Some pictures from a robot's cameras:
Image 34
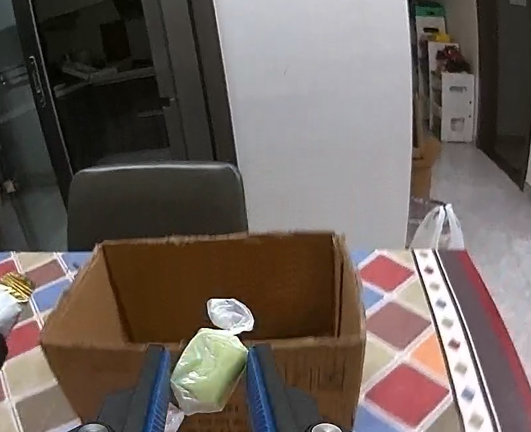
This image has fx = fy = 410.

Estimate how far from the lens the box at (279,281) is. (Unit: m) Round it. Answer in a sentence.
The camera is separated from the box at (279,281) by 0.4 m.
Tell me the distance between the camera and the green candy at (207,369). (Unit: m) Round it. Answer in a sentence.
The green candy at (207,369) has a depth from the camera of 0.1 m.
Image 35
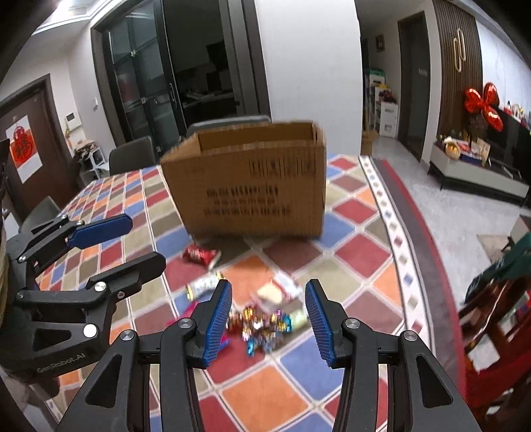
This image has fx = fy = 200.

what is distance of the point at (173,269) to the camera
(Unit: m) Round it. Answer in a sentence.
The range from the camera to the point at (173,269) is 0.3 m.
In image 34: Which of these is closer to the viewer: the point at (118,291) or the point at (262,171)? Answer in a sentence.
Comparing the point at (118,291) with the point at (262,171), the nearer to the camera is the point at (118,291).
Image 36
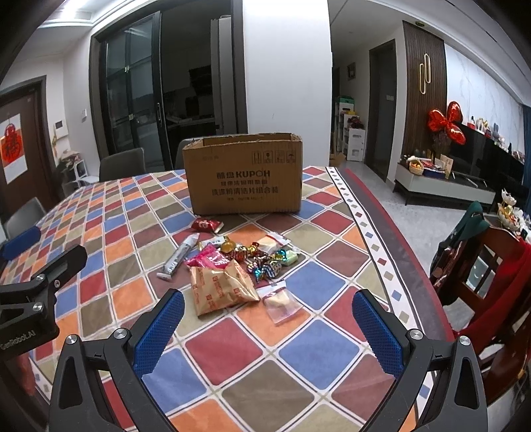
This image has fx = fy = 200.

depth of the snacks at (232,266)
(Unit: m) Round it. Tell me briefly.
The snacks at (232,266) are at a depth of 0.3 m.
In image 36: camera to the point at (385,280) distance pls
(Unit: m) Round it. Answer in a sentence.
By my estimate, the point at (385,280) is 0.3 m from the camera.
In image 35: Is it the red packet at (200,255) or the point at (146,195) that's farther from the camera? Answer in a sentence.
When the red packet at (200,255) and the point at (146,195) are compared by camera distance, the farther is the point at (146,195).
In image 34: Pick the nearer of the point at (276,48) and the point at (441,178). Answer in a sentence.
Between the point at (276,48) and the point at (441,178), the one that comes first in depth is the point at (276,48).
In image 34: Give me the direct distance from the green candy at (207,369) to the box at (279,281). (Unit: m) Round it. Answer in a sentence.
Measured point to point, the green candy at (207,369) and the box at (279,281) are 0.3 m apart.
